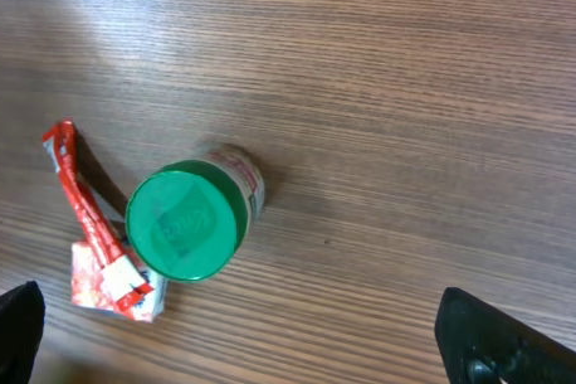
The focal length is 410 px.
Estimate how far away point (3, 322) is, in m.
0.079
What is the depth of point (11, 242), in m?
0.363
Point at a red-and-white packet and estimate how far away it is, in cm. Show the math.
Position in the image: (125, 285)
Opposite edges: (50, 130), (134, 304)
Apparent span = √((134 − 50)² + (304 − 130)²) = 193 px
Actual span ≈ 15.0 cm
Depth = focal length × actual span / apparent span = 410 × 15.0 / 193 = 31.9 cm
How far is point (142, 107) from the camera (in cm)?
30.8
